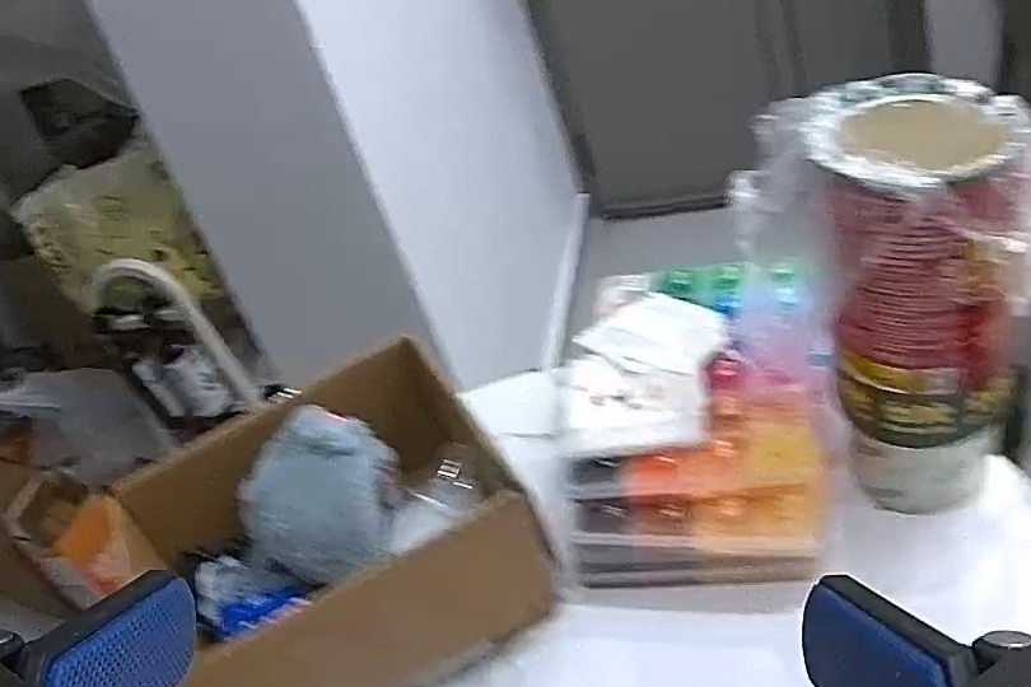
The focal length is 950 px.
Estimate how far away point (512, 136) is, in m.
1.66
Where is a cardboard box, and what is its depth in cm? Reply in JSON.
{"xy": [415, 616], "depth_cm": 43.5}
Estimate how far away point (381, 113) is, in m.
1.11
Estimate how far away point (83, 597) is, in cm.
146.9
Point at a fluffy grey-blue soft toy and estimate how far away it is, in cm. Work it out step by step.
Pixel: (316, 496)
Endpoints: (289, 572), (358, 420)
Apparent size = sqrt((358 - 289)^2 + (572 - 420)^2) = 167 px
Actual size ≈ 9.0 cm
Distance from the camera = focal length * actual size / apparent size = 950 * 9.0 / 167 = 51.2 cm
